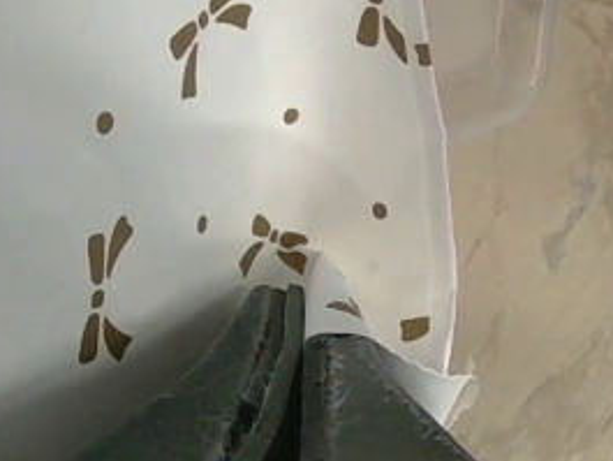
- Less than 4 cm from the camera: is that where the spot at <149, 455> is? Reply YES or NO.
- NO
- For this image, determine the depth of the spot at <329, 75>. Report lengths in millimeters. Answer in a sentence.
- The distance between the lens and the spot at <329, 75> is 141 mm.
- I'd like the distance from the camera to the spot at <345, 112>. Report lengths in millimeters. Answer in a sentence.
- The range from the camera to the spot at <345, 112> is 144 mm.
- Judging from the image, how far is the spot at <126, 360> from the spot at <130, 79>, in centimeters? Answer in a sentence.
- The 3D distance between the spot at <126, 360> and the spot at <130, 79> comes to 3.5 cm.
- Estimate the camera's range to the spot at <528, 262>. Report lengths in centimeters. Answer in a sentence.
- In camera coordinates, the spot at <528, 262> has a depth of 53.8 cm.
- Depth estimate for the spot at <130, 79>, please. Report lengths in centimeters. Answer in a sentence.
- The z-distance from the camera to the spot at <130, 79> is 12.5 cm.
